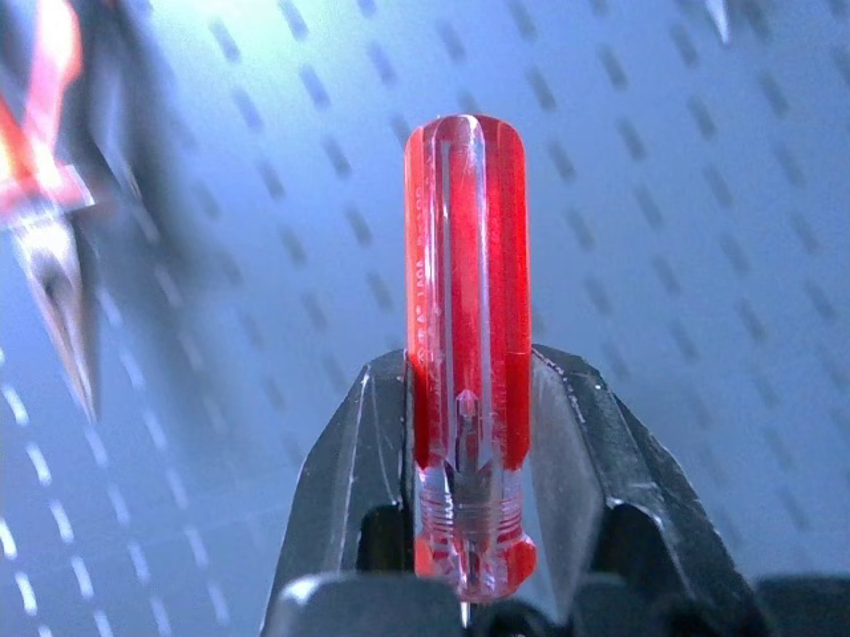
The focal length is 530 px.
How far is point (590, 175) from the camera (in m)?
0.180
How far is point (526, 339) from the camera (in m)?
0.094
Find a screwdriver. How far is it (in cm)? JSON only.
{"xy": [465, 159], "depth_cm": 9.2}
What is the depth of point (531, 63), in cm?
17.9
